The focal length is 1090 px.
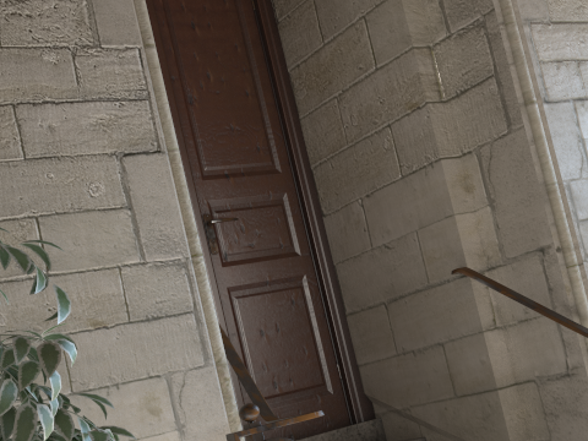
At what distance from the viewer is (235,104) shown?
4338mm

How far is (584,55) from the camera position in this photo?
3.67 meters

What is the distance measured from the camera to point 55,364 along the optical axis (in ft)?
5.09

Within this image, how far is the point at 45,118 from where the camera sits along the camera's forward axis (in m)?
2.61

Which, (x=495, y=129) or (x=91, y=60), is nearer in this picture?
(x=91, y=60)

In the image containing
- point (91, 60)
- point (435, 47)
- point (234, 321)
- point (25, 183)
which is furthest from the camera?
point (234, 321)

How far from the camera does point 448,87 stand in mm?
3798

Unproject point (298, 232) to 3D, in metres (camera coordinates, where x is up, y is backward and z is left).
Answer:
(-0.05, -4.33, -0.02)

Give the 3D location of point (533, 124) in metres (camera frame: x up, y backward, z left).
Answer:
(0.31, -3.49, -0.78)

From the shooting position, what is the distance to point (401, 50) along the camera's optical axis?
12.7 ft

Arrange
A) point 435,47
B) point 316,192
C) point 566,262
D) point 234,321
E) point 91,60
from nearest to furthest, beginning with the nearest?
point 91,60 → point 566,262 → point 435,47 → point 234,321 → point 316,192

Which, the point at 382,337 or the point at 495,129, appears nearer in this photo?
the point at 495,129

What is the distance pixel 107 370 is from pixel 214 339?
292 mm

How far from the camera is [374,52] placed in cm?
399

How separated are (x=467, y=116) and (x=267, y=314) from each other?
109cm

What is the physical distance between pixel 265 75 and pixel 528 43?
1.26 metres

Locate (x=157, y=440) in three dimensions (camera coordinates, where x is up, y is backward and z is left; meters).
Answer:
(-0.51, -2.54, 0.32)

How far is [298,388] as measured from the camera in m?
4.16

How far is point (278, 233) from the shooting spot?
4288 mm

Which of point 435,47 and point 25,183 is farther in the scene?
point 435,47

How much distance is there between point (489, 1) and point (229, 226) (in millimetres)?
1303

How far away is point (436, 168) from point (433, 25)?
20.1 inches

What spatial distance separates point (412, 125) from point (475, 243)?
1.58 feet
